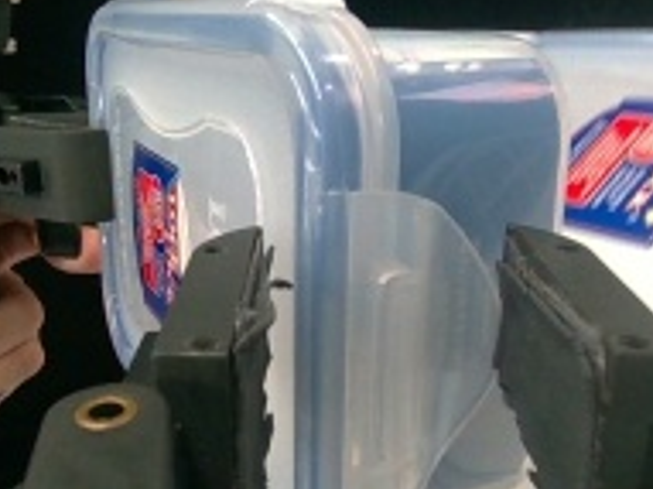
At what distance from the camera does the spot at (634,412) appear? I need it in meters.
0.07 meters
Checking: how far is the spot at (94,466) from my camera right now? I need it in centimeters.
6 centimeters
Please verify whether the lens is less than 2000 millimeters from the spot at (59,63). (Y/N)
Y
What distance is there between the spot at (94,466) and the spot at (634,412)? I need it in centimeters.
5 centimeters
